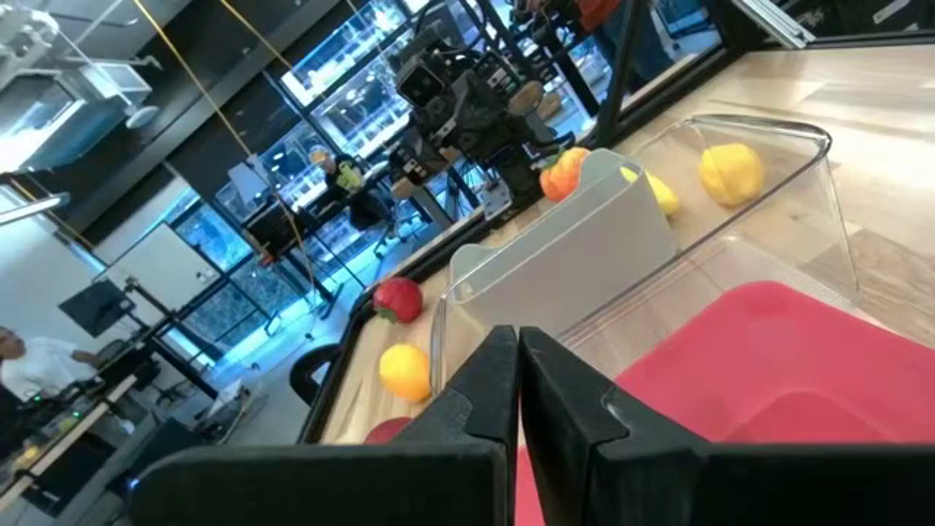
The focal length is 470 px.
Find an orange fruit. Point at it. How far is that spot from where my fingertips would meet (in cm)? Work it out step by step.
Where the fingertips would meet: at (516, 350), depth ≈ 11.0 cm
Orange fruit: at (403, 360), depth ≈ 47.1 cm
Forward = object depth - fingertip depth = 47.1 - 11.0 = 36.1 cm
Right of the fingertips ≈ -7.8 cm
Down from the fingertips ≈ 7.2 cm
Distance = sqrt(forward^2 + right^2 + down^2) = sqrt(36.1^2 + (-7.8)^2 + 7.2^2) = 37.6 cm
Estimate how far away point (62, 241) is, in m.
4.120
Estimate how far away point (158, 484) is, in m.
0.036
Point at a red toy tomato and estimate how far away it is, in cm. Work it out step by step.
Position in the image: (398, 298)
Edges: (374, 300), (421, 300)
Size in the image = 421 - 374 = 47 px
Physical size ≈ 6.5 cm
Depth = focal length * physical size / size in the image = 470 * 6.5 / 47 = 65.0 cm
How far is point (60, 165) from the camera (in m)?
3.998
